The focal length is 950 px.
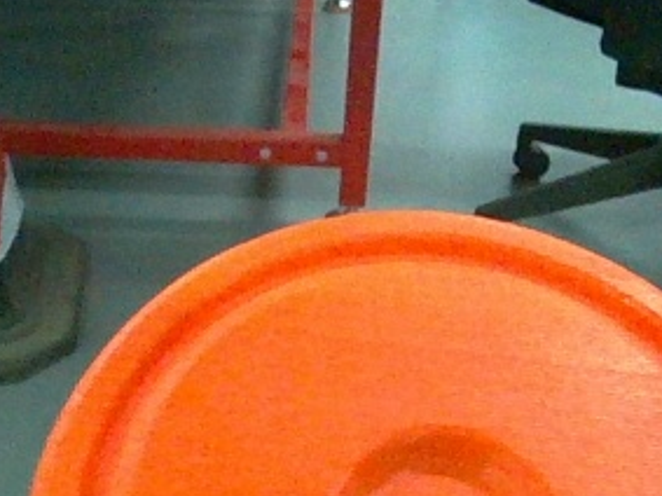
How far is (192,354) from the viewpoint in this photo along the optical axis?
64mm

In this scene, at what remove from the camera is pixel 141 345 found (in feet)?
0.211

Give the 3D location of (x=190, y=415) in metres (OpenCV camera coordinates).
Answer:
(-0.010, 0.011, 0.063)

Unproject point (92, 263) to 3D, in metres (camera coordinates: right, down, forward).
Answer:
(-0.335, 0.021, 1.305)

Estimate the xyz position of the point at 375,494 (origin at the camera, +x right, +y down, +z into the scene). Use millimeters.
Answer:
(3, 17, 64)

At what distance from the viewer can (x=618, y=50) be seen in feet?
3.695

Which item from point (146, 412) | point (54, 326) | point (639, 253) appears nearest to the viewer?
point (146, 412)

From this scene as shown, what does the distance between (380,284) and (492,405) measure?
0.44 inches

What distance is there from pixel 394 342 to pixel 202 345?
13 millimetres

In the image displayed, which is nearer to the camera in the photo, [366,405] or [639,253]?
[366,405]

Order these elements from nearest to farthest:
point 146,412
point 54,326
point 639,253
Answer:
point 146,412 → point 54,326 → point 639,253

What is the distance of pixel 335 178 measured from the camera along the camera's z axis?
1.611 meters

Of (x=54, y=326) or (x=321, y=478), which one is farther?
(x=54, y=326)

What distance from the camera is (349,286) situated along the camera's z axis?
6.6 centimetres

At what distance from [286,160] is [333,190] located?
0.715 ft

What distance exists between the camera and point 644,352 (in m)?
0.066

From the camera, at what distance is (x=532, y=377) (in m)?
0.065

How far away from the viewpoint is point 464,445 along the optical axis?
6.4 cm

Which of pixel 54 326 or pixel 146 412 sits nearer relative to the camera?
pixel 146 412

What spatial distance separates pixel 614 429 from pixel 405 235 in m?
0.019

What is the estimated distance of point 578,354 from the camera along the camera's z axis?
0.214 feet
